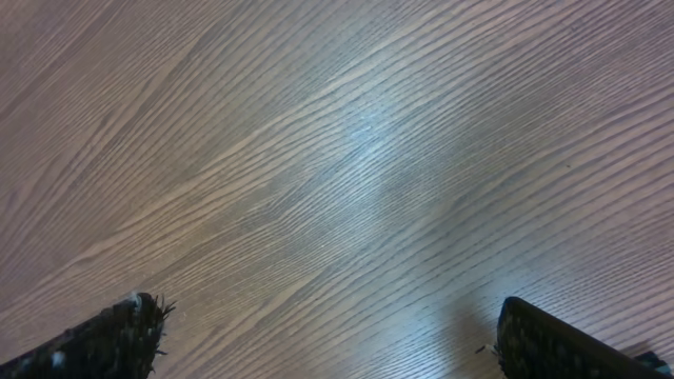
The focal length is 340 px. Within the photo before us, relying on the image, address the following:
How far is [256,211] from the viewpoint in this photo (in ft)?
1.231

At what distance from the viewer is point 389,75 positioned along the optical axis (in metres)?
0.330

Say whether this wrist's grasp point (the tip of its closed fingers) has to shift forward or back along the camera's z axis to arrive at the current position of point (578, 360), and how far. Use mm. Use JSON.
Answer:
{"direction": "back", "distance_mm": 29}

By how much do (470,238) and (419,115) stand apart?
128 millimetres

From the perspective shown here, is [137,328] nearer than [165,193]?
Yes

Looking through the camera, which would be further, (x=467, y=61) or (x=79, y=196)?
(x=79, y=196)

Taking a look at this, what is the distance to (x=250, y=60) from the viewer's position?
0.359m

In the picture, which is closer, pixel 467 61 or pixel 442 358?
pixel 467 61

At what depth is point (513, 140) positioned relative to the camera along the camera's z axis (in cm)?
31.2

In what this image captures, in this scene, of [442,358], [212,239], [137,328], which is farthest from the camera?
[212,239]

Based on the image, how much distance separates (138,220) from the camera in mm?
410

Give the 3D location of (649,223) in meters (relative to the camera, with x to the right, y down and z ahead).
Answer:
(0.275, 0.031, 0.295)

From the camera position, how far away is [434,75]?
1.053 feet

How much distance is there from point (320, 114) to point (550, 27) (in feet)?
0.720

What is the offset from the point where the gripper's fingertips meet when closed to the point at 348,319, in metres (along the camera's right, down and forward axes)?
(0.015, 0.106, 0.270)

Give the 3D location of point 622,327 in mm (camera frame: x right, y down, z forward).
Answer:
(263, 128, 308)

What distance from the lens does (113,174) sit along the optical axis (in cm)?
41.1

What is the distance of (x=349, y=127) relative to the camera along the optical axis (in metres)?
0.344

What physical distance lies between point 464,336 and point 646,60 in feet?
0.958

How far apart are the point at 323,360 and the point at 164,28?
408 mm

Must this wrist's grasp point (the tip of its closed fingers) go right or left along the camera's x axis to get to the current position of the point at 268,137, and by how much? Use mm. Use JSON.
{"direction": "left", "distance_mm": 70}

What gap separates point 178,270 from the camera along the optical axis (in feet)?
1.328

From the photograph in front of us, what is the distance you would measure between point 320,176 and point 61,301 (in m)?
0.397

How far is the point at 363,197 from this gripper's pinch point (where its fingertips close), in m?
0.256

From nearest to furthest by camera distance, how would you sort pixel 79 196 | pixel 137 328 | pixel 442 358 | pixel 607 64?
pixel 137 328 < pixel 607 64 < pixel 442 358 < pixel 79 196

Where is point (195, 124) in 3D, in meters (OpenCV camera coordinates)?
(-0.155, -0.070, 0.380)

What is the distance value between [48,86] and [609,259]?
0.640 m
